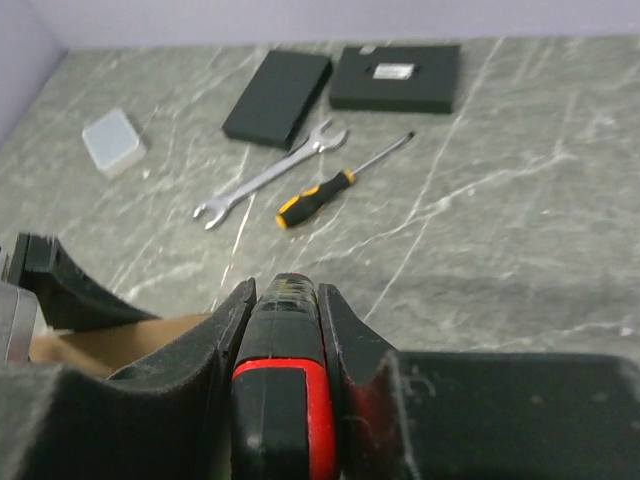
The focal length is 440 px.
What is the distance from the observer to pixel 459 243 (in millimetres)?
462

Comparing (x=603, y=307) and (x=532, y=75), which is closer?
(x=603, y=307)

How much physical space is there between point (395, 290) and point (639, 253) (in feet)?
0.76

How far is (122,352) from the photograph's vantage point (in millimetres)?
275

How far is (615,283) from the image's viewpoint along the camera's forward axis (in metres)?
0.41

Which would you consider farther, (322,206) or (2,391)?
(322,206)

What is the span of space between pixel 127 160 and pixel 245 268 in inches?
10.61

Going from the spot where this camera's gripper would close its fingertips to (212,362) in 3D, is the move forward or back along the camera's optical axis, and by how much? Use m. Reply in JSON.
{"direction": "back", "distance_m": 0.068}

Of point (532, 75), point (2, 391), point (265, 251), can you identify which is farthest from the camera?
point (532, 75)

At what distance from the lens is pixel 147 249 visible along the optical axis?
0.55m

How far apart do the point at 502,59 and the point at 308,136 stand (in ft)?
0.89

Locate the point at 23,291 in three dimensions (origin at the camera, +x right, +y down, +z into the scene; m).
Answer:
(-0.111, 0.019, 0.158)

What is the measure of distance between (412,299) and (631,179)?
0.851 feet

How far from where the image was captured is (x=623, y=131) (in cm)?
48.2

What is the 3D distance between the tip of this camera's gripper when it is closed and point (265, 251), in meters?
0.36

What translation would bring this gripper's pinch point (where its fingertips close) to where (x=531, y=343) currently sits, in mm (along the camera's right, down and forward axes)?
(203, 77, 252)

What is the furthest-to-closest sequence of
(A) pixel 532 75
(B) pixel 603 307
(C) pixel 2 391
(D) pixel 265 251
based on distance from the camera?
(A) pixel 532 75 → (D) pixel 265 251 → (B) pixel 603 307 → (C) pixel 2 391

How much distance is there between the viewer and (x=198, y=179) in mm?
586

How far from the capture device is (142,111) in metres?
0.68

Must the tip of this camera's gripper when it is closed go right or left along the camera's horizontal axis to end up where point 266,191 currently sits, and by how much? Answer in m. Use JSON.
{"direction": "left", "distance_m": 0.058}

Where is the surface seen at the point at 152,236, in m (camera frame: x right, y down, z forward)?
(-0.218, -0.004, 0.556)

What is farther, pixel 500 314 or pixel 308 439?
pixel 500 314

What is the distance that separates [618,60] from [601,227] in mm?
237

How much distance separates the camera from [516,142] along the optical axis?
19.85 inches

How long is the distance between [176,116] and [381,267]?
0.41m

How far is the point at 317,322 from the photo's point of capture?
0.349 ft

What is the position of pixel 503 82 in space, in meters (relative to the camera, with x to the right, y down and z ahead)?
(0.230, -0.198, 0.549)
